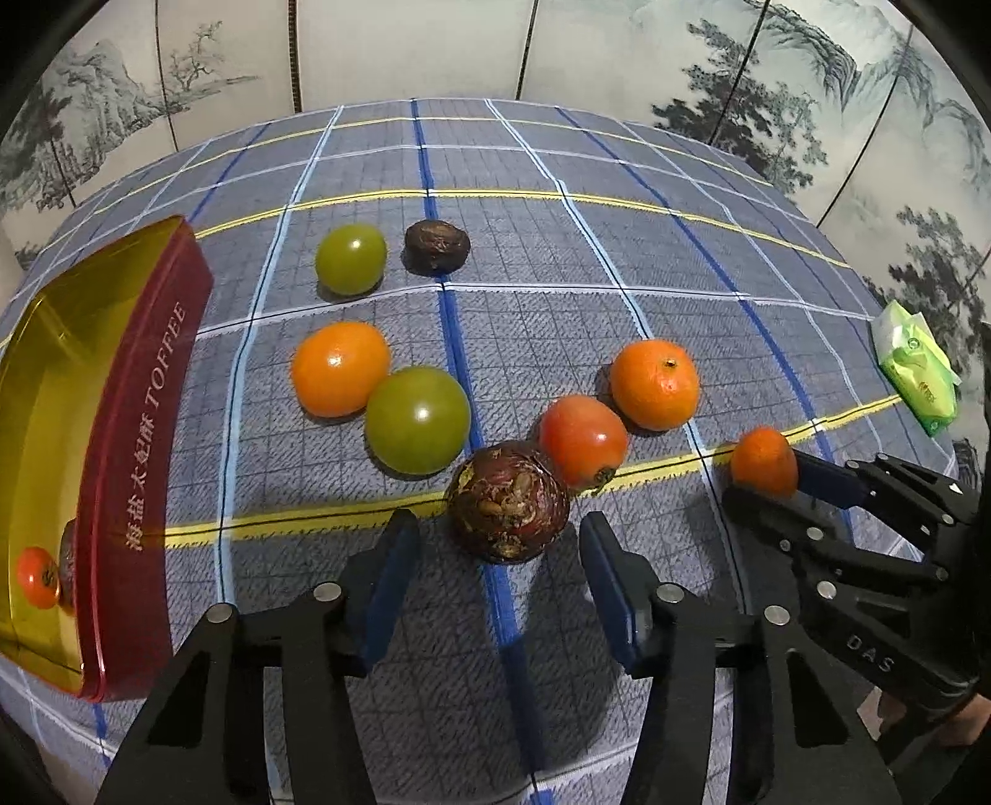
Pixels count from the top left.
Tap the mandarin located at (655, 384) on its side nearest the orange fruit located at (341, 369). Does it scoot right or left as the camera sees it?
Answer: right
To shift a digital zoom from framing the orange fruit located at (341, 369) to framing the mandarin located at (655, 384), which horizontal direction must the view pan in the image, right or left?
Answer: right
